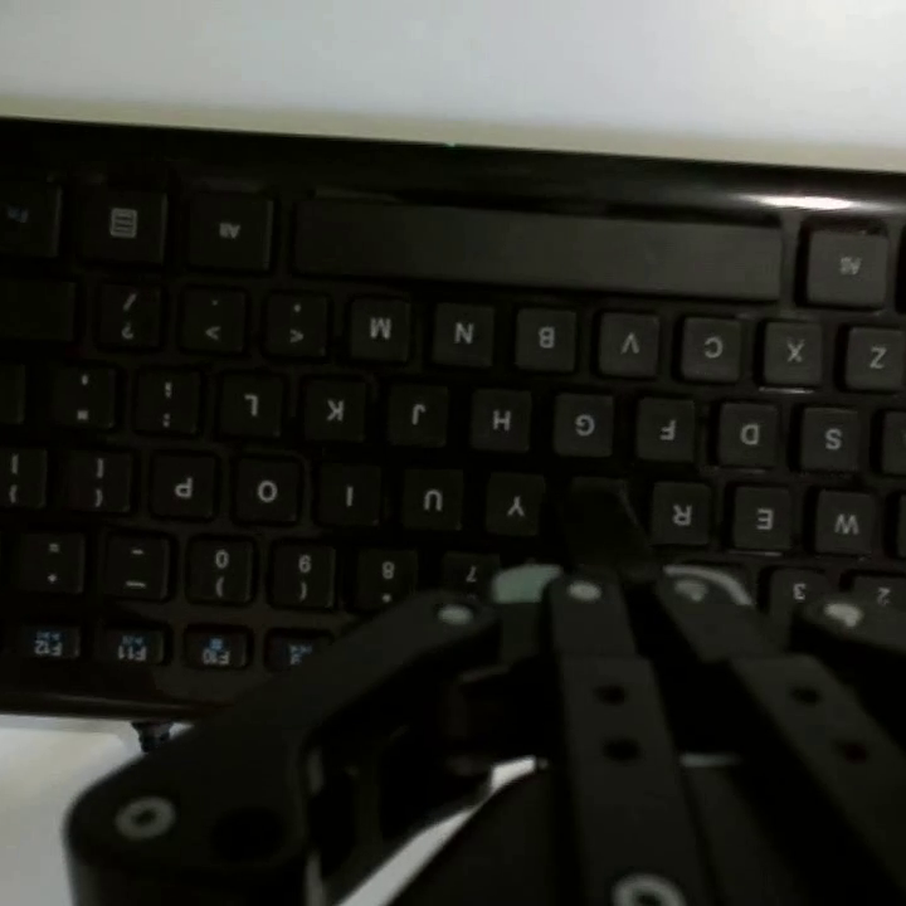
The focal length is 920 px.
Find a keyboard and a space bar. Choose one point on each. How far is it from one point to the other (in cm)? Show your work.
Keyboard: pixel (86, 398), depth ≈ 20.8 cm
Space bar: pixel (360, 240), depth ≈ 20.7 cm
Offset across the image ≈ 7.1 cm
Depth offset = 20.8 - 20.7 = 0.1 cm
Straight-line distance = sqrt(offset across the image^2 + depth offset^2) = sqrt(7.1^2 + 0.1^2) = 7.1 cm
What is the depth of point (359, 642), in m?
0.11
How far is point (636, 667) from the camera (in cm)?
10.2
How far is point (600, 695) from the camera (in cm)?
9.7
